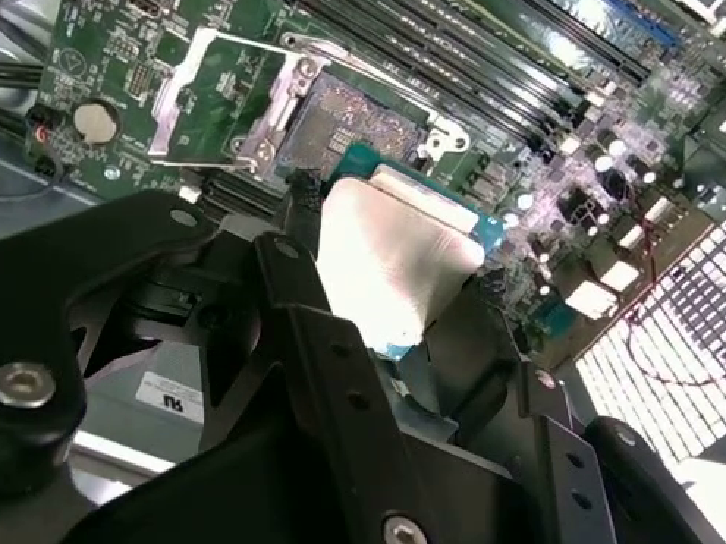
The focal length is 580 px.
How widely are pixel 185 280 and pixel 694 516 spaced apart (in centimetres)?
9.3

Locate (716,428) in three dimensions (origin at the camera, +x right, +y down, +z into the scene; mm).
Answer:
(140, 62, 232)

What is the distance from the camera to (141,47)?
0.872ft

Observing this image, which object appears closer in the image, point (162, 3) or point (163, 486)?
point (163, 486)

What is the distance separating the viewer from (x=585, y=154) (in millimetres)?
297

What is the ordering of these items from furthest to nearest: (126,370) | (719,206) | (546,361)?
(546,361) > (719,206) > (126,370)

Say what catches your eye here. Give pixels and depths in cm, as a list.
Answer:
- cpu (393, 261): 14.9 cm

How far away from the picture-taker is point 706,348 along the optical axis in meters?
0.25

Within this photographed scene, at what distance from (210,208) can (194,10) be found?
0.315 feet

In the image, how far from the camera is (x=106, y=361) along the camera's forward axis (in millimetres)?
97

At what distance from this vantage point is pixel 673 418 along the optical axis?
0.25m

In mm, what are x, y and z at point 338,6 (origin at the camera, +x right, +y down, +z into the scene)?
(-11, -115, 256)

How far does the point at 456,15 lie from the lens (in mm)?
259

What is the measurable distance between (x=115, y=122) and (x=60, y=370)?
24.7cm

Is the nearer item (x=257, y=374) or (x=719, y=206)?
(x=257, y=374)

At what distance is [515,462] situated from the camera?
9.6 cm

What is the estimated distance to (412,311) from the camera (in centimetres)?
15.8

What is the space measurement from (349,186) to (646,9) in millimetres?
162
